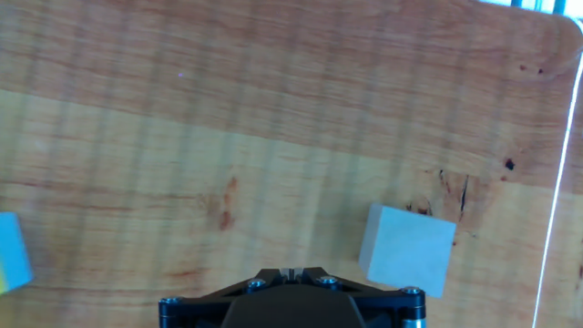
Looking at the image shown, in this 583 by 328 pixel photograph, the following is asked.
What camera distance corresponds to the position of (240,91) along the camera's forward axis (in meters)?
0.389

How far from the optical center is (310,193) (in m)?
0.384

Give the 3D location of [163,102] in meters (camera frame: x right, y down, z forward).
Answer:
(-0.125, -0.064, 0.390)

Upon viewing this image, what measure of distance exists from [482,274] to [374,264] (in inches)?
4.95

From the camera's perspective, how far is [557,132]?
0.380m

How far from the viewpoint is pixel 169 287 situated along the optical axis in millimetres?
383

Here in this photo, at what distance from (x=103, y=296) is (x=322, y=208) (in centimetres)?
21.9

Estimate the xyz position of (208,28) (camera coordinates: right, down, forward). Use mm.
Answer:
(-83, -134, 392)

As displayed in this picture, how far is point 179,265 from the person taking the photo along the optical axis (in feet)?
1.259

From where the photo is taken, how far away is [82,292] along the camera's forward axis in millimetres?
384

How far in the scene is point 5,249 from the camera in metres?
0.360

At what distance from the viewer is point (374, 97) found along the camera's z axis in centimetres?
38.6

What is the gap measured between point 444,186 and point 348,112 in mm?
112

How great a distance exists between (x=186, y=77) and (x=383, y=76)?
0.186 meters

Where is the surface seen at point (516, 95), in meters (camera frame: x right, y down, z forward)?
(0.205, -0.069, 0.382)

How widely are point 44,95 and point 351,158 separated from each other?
297mm

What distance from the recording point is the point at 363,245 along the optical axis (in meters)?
0.374

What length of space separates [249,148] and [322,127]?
7.1 centimetres
